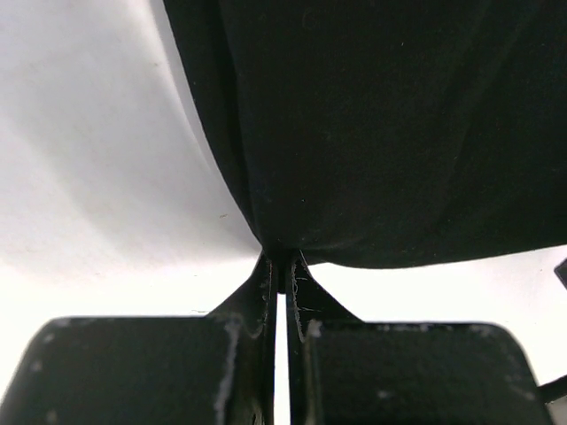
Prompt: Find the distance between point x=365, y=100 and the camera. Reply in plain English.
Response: Looks like 0.125 m.

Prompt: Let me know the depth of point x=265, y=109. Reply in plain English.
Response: Roughly 0.119 m from the viewpoint.

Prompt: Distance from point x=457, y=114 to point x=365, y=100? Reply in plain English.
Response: Straight line: 0.041 m.

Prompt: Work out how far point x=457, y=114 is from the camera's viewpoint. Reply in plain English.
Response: It's 0.136 m away.

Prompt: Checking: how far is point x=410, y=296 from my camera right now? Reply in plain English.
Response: Its depth is about 0.199 m.

